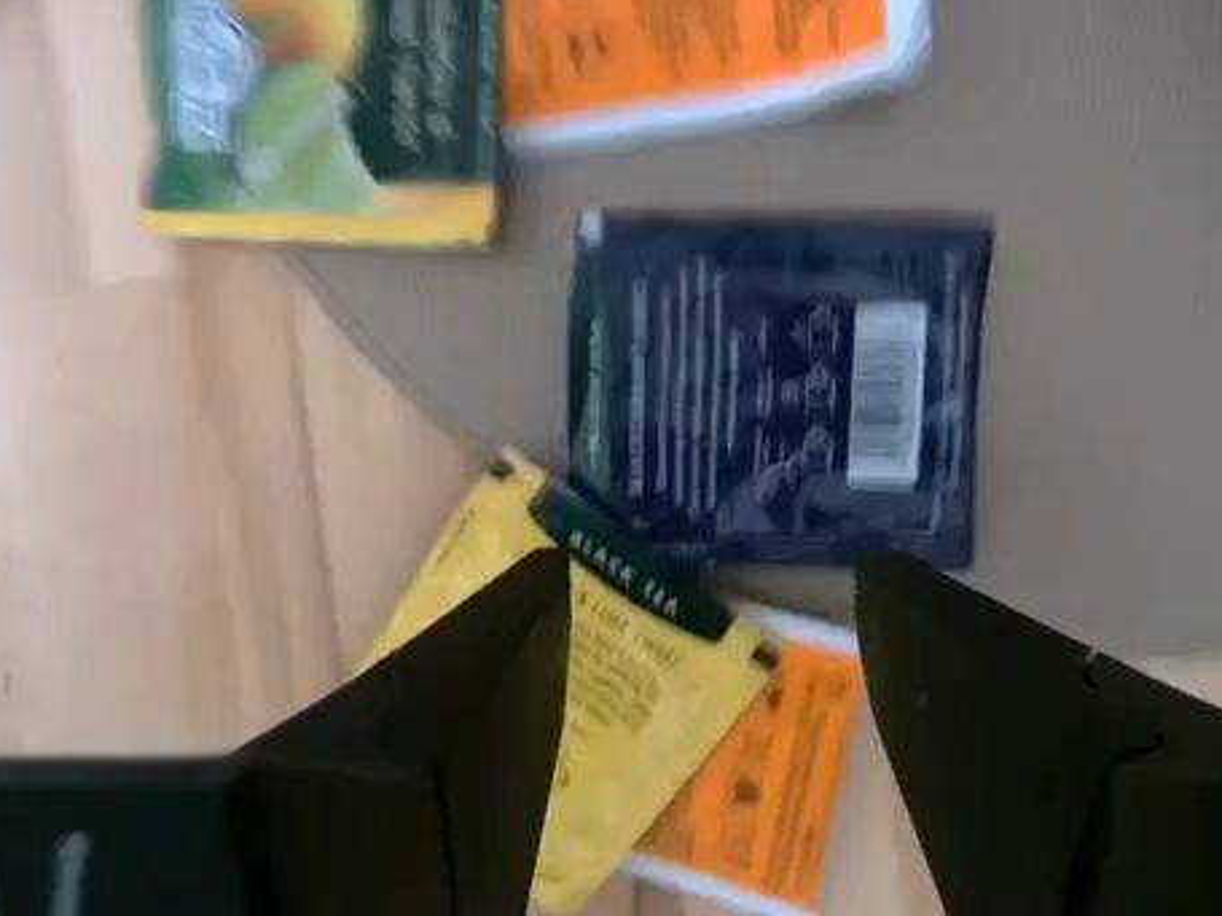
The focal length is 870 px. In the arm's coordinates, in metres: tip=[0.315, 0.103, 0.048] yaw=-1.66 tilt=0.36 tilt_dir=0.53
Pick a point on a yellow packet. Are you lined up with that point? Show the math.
Yellow packet: pixel (597, 680)
Going straight down, the gripper lands at: (754, 527)
Error right in the image: about -0.028 m
Error up in the image: about -0.030 m
Image right, in the arm's axes = (cos(yaw), sin(yaw)) = (cos(-1.66), sin(-1.66)) = (-0.089, -0.996)
Image up, in the arm's axes = (-sin(yaw), cos(yaw)) = (0.996, -0.089)
Move = error right * image right + error up * image up = -0.028 * (-0.089, -0.996) + (-0.030) * (0.996, -0.089) = (-0.027, 0.031) m
New position = tip + move = (0.315, 0.103) + (-0.027, 0.031) = (0.288, 0.134) m
Length of the move = sqrt((-0.027)^2 + 0.031^2) = 0.041 m
Lined up (within 0.02 m)? 0.041 >= 0.02, so no
